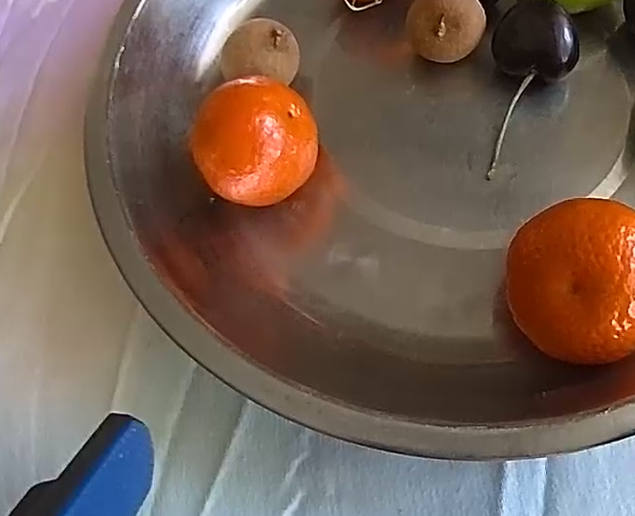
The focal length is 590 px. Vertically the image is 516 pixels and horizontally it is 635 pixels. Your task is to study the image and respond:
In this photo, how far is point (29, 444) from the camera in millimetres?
161

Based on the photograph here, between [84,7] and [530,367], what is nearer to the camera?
[530,367]

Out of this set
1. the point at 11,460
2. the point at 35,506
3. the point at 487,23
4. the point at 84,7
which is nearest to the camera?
the point at 35,506

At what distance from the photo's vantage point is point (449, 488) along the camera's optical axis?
0.441ft

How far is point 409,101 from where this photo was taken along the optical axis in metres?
0.184

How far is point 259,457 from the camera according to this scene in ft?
0.485

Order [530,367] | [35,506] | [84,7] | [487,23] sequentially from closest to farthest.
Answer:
[35,506] < [530,367] < [487,23] < [84,7]

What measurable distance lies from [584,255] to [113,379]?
5.23 inches

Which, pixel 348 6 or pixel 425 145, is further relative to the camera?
pixel 348 6

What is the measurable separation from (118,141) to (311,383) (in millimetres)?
91

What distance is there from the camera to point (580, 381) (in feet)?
0.416

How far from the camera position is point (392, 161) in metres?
0.177

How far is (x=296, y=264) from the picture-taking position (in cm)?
16.9

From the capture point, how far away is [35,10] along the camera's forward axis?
25.0 centimetres

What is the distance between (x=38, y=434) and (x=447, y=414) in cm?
12.4

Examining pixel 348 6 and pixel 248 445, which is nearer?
pixel 248 445

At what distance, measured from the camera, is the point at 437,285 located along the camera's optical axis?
0.159 metres

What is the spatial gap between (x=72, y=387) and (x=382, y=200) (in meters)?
0.110

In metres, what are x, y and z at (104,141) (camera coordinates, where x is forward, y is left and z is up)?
(0.161, 0.062, 0.033)

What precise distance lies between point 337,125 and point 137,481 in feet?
0.410

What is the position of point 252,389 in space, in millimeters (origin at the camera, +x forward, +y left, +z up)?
(125, 14, -28)

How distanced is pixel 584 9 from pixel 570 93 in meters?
0.032

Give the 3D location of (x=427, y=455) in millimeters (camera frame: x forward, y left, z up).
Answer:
(114, -22, -40)
